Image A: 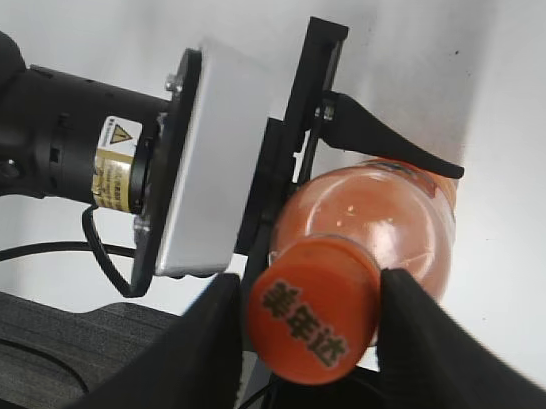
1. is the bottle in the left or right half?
right
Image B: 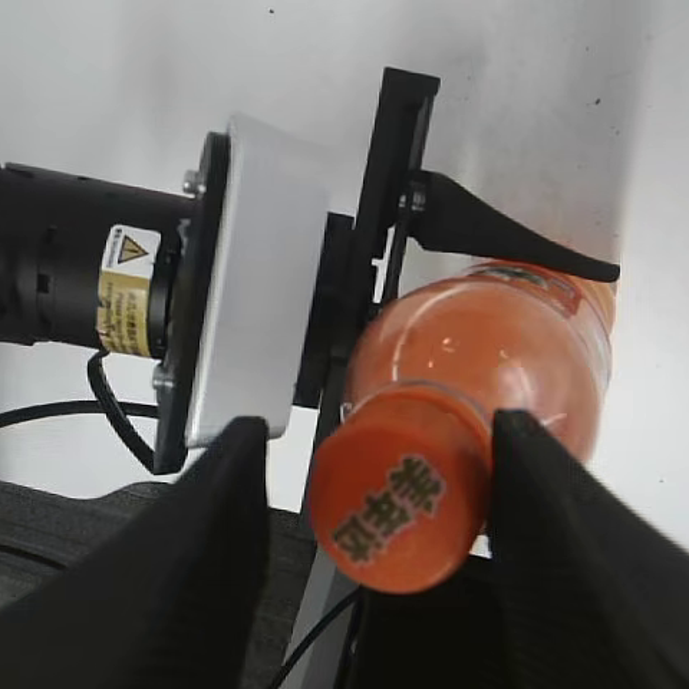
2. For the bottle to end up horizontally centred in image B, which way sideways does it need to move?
left
